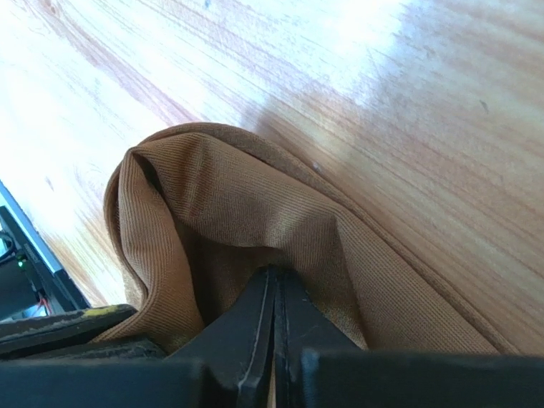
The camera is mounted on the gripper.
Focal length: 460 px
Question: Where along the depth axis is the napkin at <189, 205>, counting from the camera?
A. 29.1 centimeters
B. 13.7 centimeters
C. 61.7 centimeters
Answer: B

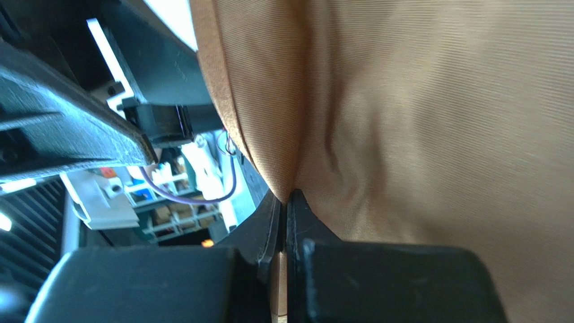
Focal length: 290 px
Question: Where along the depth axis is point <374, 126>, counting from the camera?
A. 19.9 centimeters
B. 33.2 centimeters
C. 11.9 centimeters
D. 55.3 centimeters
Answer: C

